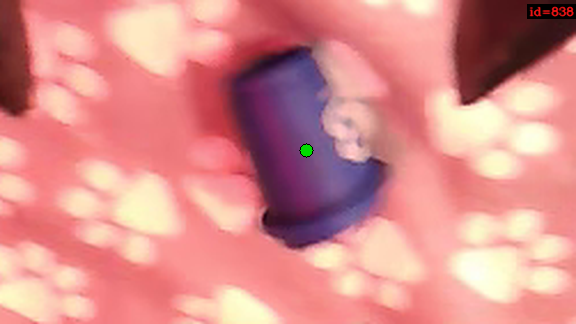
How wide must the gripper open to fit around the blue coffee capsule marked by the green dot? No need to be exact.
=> 3 cm
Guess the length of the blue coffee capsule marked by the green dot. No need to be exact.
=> 5 cm
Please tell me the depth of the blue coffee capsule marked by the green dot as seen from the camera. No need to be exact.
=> 25 cm
